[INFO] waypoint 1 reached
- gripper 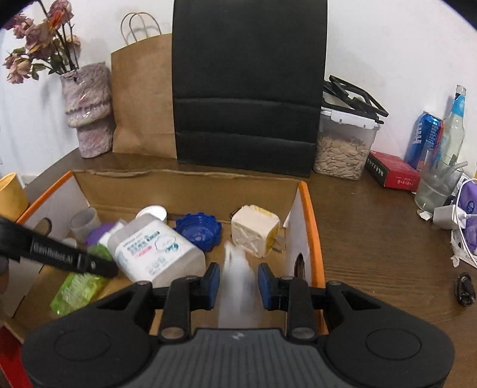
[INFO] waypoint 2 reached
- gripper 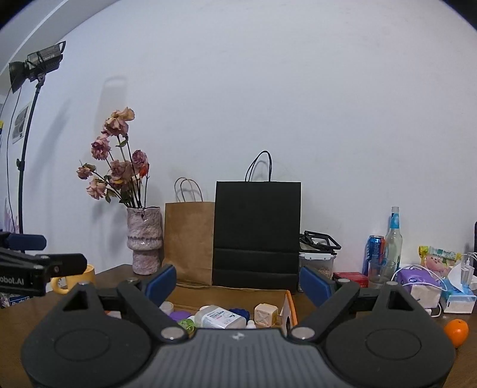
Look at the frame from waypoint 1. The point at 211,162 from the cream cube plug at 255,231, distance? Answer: The distance is about 9.1 inches.
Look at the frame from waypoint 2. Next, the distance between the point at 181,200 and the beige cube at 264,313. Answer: Around 20.4 inches.
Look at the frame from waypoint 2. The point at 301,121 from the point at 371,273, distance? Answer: approx 21.3 inches
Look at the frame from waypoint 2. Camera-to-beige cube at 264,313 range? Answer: Depth: 17.0 inches.
